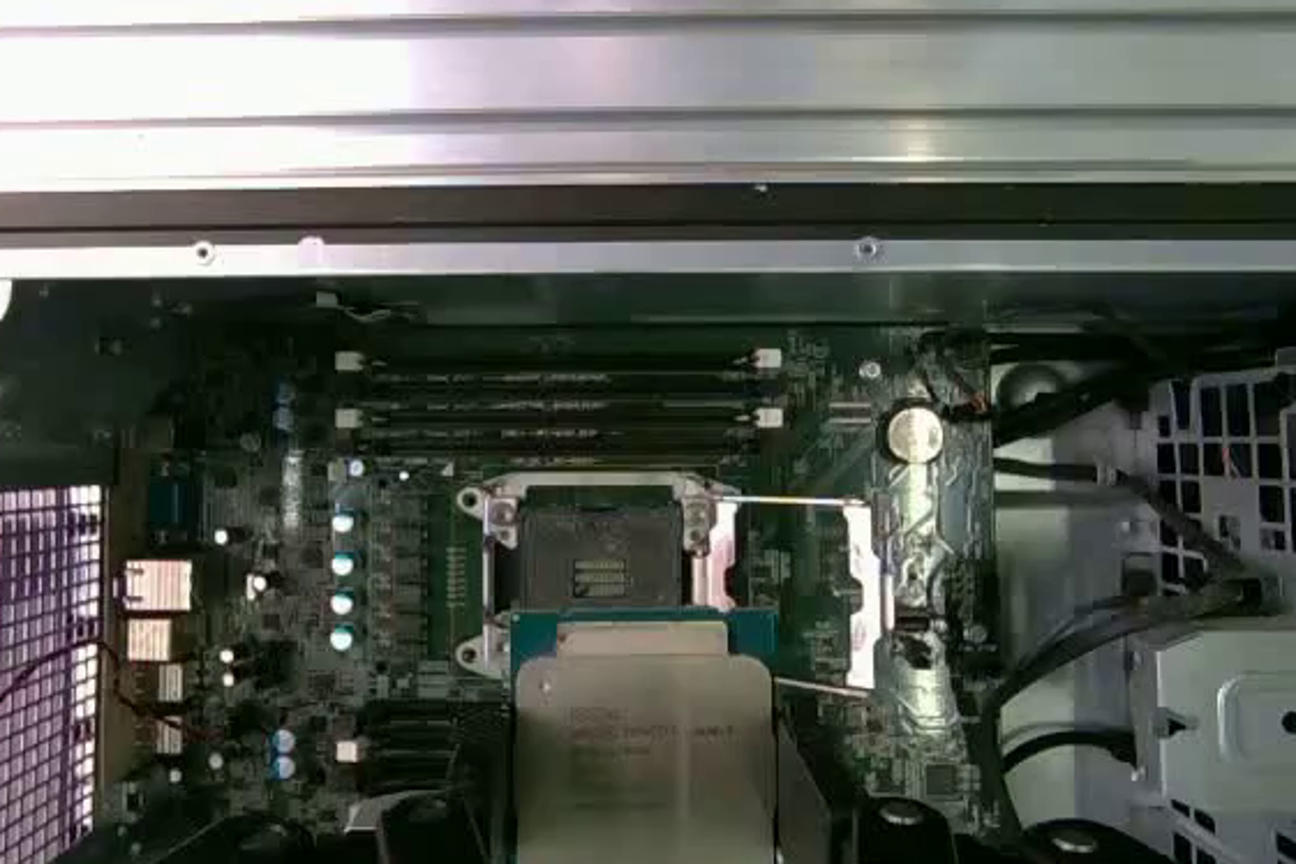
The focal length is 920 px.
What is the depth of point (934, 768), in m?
0.324
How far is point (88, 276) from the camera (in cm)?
19.2
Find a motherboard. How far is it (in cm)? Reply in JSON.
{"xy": [386, 490], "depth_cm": 33.5}
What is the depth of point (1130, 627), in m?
0.261
